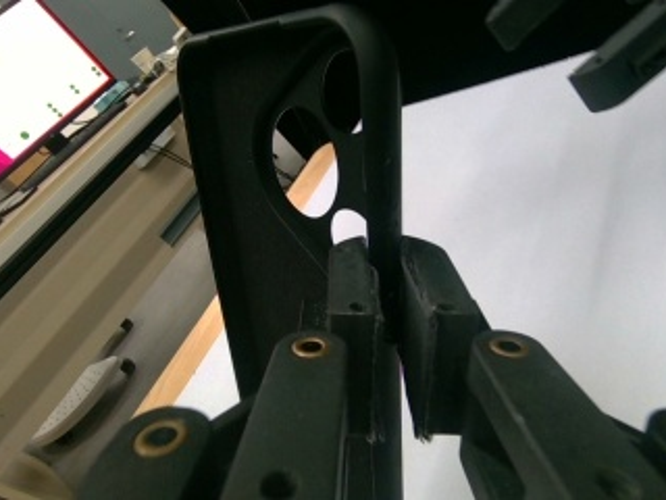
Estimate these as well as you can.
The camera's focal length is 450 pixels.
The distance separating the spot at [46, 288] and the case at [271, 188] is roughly 1.382 metres.
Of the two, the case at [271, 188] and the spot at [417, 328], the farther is the case at [271, 188].
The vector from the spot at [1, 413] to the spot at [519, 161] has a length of 1.406 metres.
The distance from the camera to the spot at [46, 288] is 1.272 metres.
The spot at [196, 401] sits 0.417 metres from the camera.
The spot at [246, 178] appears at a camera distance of 0.143 metres.
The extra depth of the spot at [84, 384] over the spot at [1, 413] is 0.543 metres.
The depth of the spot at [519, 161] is 0.386 metres.
